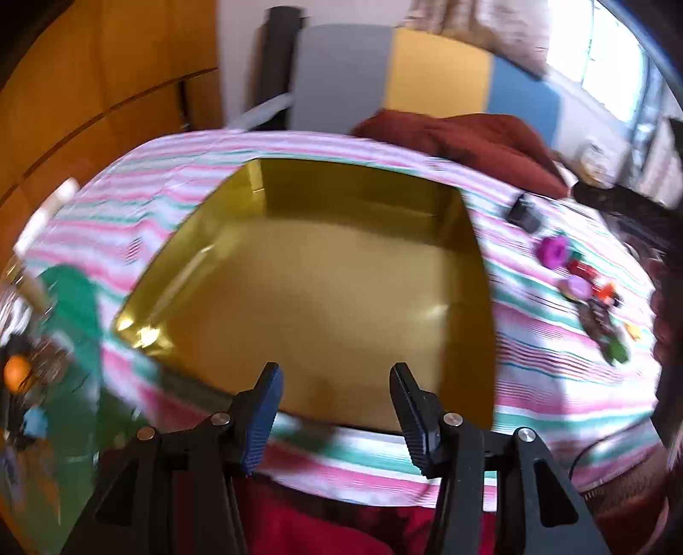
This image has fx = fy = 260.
depth order the spot at column 505, row 169 vs the spot at column 361, row 407 - farther ... The spot at column 505, row 169
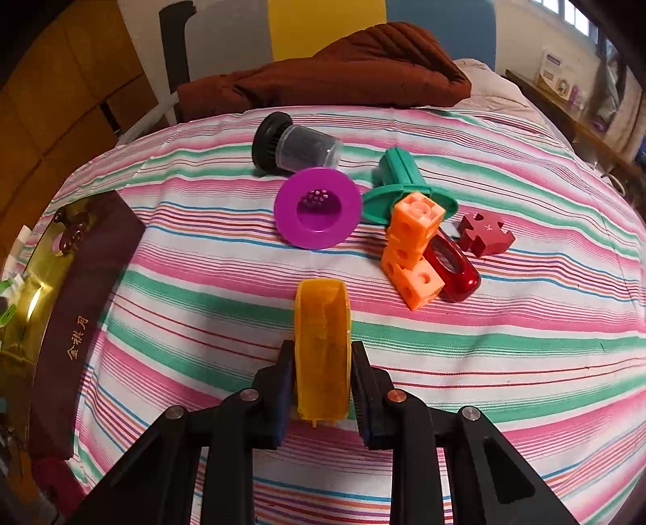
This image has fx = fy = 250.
depth order the spot at column 445, row 424 vs the spot at column 342, row 483 - farther ... The spot at column 342, row 483
